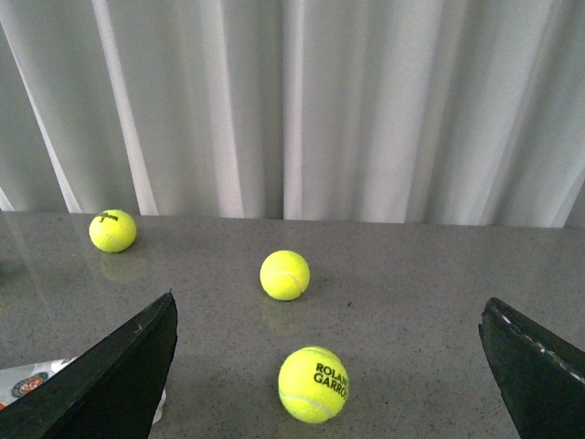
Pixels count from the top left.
the spot at pixel (174, 45)-to-spot at pixel (440, 150) depth gap: 9.1 cm
direct distance the spot at pixel (61, 20)–the spot at pixel (240, 422): 63.0 cm
nearest pick (the spot at pixel (240, 422), the spot at pixel (304, 75)): The spot at pixel (240, 422)
